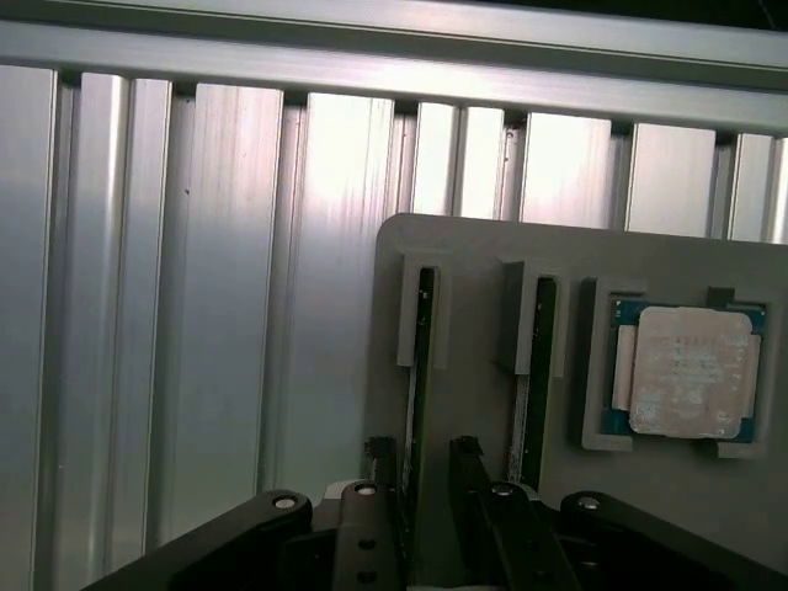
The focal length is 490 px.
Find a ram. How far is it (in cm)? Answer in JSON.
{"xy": [422, 358], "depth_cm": 14.9}
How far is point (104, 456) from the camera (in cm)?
17.6
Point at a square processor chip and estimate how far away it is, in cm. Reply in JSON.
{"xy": [682, 371], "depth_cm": 15.9}
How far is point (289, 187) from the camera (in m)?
0.177
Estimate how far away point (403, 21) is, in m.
0.171
